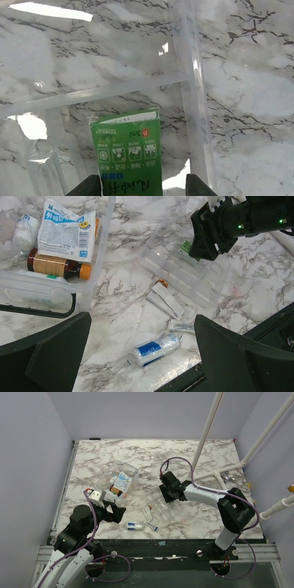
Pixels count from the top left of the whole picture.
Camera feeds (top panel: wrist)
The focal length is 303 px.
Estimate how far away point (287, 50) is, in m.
0.160
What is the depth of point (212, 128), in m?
0.169
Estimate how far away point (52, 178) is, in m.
0.168
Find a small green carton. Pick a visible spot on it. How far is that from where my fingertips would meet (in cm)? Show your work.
Where the fingertips would meet: pixel (142, 181), depth: about 14.9 cm
Small green carton: pixel (128, 155), depth: about 14.3 cm
Forward = object depth - fingertip depth = 14.3 - 14.9 = -0.6 cm
Right of the fingertips: about -0.6 cm
Down from the fingertips: about -1.3 cm
Distance = sqrt(forward^2 + right^2 + down^2) = sqrt((-0.6)^2 + (-0.6)^2 + (-1.3)^2) = 1.6 cm
